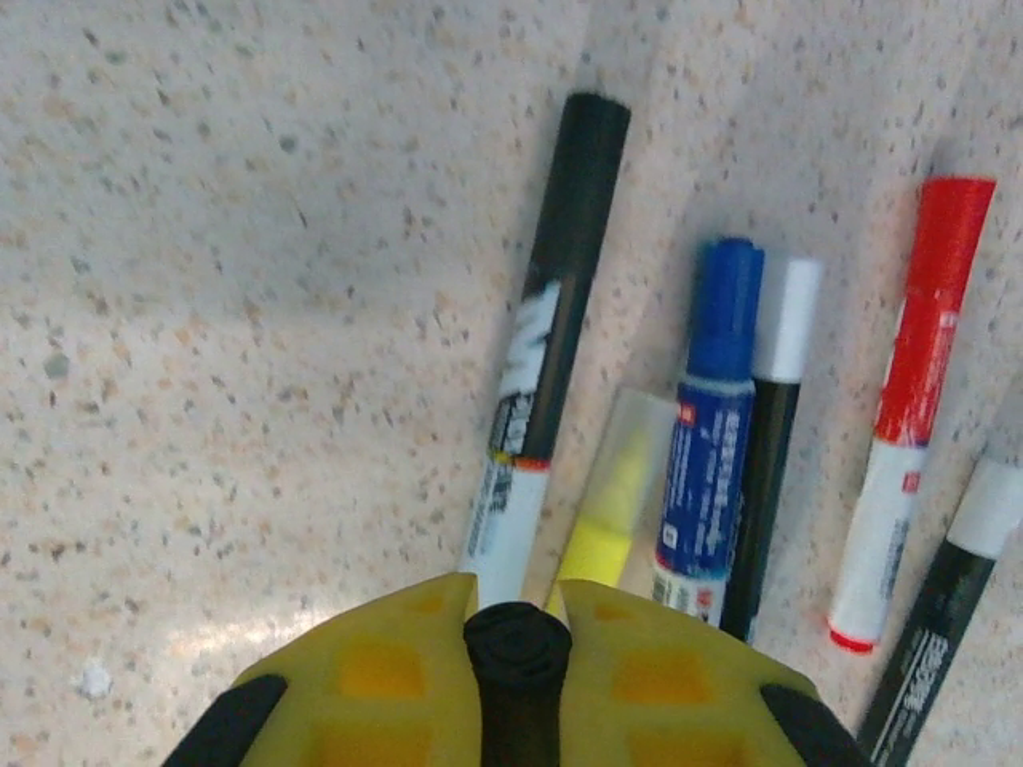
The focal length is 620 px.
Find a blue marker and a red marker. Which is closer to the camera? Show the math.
Blue marker: at (715, 416), depth ≈ 15.1 cm
Red marker: at (911, 416), depth ≈ 17.7 cm
Compare the depths: 15.1 < 17.7
Closer to the camera: blue marker
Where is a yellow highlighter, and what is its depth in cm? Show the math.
Pixel: (616, 496)
Edges: (589, 479), (646, 500)
Size in pixels = √((646 - 589)² + (500 - 479)²) = 61 px
Physical size ≈ 1.5 cm
Distance from the camera = focal length × physical size / size in pixels = 620 × 1.5 / 61 = 15.2 cm
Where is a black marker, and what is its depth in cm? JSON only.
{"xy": [552, 320], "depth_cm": 13.4}
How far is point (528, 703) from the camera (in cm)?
8.1
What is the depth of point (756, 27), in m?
0.149
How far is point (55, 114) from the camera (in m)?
0.111
